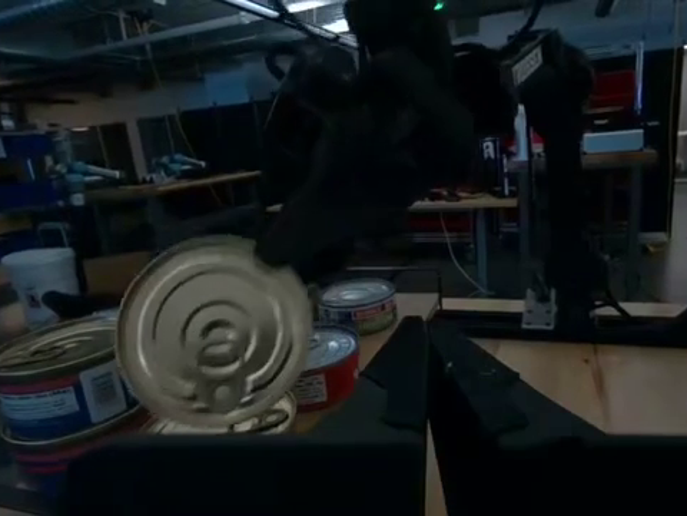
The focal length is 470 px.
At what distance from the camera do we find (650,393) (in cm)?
52.3

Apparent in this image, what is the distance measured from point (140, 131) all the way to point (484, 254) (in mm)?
3748

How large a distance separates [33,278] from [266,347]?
12.454 feet

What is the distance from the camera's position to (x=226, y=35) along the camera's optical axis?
4.897 m

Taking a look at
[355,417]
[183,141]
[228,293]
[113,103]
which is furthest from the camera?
[113,103]

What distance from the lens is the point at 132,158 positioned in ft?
16.205

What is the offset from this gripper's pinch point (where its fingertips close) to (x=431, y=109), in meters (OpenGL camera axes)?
(0.018, 0.086, -0.097)

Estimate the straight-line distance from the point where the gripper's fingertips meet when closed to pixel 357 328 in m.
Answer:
0.346

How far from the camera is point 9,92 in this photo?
532.3 centimetres

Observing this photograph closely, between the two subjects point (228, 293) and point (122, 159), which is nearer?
point (228, 293)

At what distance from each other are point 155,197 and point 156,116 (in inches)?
64.28

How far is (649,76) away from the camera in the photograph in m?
3.318

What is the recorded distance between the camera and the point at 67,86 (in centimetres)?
523.9

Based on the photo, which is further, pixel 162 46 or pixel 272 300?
pixel 162 46

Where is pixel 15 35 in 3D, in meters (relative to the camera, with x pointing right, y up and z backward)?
(-3.338, 2.277, -5.100)

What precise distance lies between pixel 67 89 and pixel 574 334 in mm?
5938

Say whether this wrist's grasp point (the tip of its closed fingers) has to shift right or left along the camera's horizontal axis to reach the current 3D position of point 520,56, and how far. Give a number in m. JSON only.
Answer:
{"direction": "right", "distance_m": 0.150}

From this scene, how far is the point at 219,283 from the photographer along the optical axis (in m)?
0.228

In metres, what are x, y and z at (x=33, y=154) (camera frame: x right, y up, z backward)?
(-2.881, 0.970, -4.632)

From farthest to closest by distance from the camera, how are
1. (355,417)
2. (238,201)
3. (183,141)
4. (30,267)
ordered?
(183,141) > (238,201) > (30,267) > (355,417)

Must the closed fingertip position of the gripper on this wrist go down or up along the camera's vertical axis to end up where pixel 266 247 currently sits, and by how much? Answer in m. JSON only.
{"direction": "up", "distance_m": 0.025}

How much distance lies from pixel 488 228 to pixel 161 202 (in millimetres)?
2605

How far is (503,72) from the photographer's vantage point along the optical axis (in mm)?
337

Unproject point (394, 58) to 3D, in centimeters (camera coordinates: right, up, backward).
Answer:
(2.3, 9.0, -20.7)

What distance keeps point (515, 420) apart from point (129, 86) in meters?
5.876

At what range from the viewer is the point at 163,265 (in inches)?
8.97
